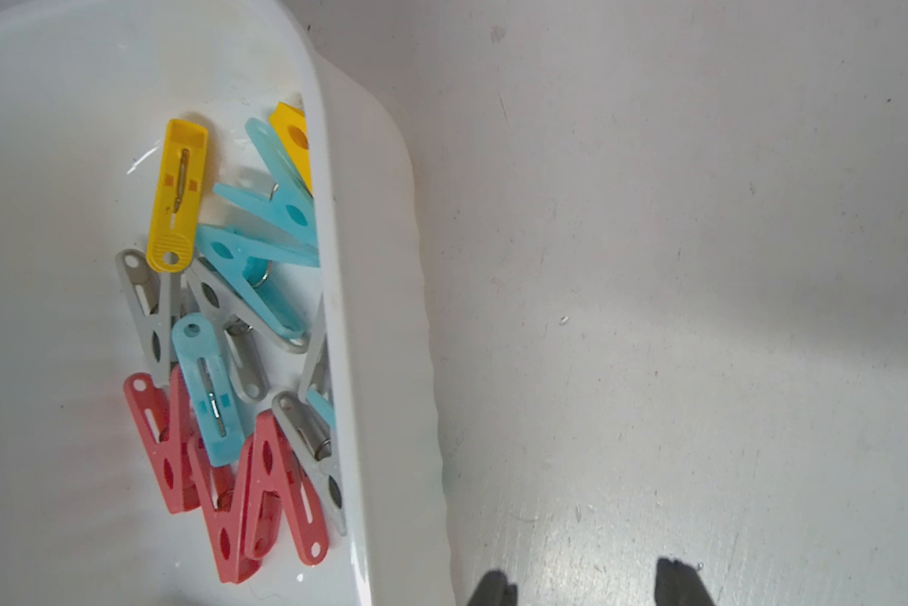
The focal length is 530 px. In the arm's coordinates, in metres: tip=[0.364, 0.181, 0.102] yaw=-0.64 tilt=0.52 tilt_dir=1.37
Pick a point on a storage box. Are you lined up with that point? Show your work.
Storage box: pixel (26, 198)
Spot straight below the gripper: (602, 438)
Offset right in the image: about -0.208 m
Offset up in the image: about 0.076 m
Image right, in the arm's axes = (cos(yaw), sin(yaw)) = (cos(-0.64), sin(-0.64)) = (0.802, -0.597)
Image up, in the arm's axes = (-sin(yaw), cos(yaw)) = (0.597, 0.802)
Move = offset right * image right + offset up * image up = -0.208 * (0.802, -0.597) + 0.076 * (0.597, 0.802) = (-0.121, 0.185) m
Target = tip + move = (0.364, 0.181) + (-0.121, 0.185) = (0.243, 0.366) m
Distance to move = sqrt((-0.121)^2 + 0.185^2) = 0.221 m
Lined up (within 0.02 m)? 0.221 >= 0.02, so no
